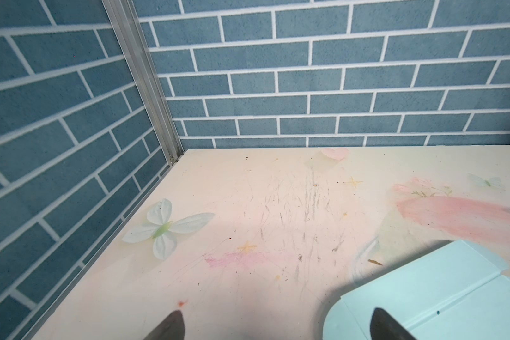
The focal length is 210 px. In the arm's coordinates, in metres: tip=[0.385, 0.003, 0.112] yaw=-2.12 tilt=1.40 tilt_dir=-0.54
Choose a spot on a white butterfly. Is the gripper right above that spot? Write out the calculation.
White butterfly: pixel (164, 227)
Spot straight below the gripper: below the image
Error right in the image ≈ -0.158 m
Error up in the image ≈ 0.170 m
Image right, in the arm's axes = (cos(yaw), sin(yaw)) = (cos(-2.12), sin(-2.12)) = (-0.522, -0.853)
Image up, in the arm's axes = (-sin(yaw), cos(yaw)) = (0.853, -0.522)
Move = error right × image right + error up × image up = -0.158 × (-0.522, -0.853) + 0.170 × (0.853, -0.522) = (0.227, 0.046) m
Goal = tip + move = (0.385, 0.003) + (0.227, 0.046) = (0.612, 0.049) m
Distance to move = √(0.227² + 0.046²) = 0.232 m
Lined up (within 0.02 m)? 0.232 ≥ 0.02, so no
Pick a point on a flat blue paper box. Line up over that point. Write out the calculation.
Flat blue paper box: pixel (472, 316)
Spot straight below the gripper: below the image
Error right in the image ≈ 0.172 m
Error up in the image ≈ 0.046 m
Image right, in the arm's axes = (cos(yaw), sin(yaw)) = (cos(-2.12), sin(-2.12)) = (-0.522, -0.853)
Image up, in the arm's axes = (-sin(yaw), cos(yaw)) = (0.853, -0.522)
Move = error right × image right + error up × image up = 0.172 × (-0.522, -0.853) + 0.046 × (0.853, -0.522) = (-0.051, -0.171) m
Goal = tip + move = (0.385, 0.003) + (-0.051, -0.171) = (0.334, -0.168) m
Distance to move = √((-0.051)² + (-0.171)²) = 0.178 m
Lined up already (within 0.02 m)? 0.178 ≥ 0.02, so no
